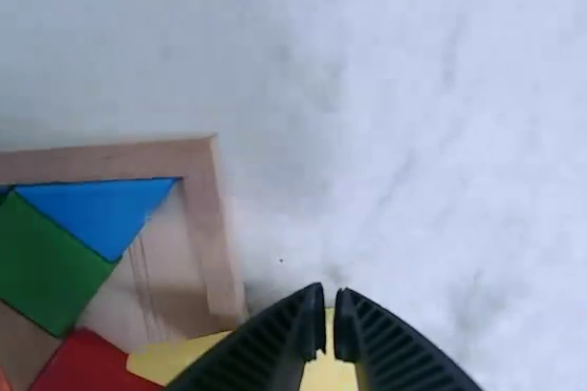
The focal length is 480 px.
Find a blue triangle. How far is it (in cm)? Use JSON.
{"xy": [103, 214], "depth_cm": 14.9}
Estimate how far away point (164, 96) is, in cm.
14.6
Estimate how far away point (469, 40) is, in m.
0.136
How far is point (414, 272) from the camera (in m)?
0.160
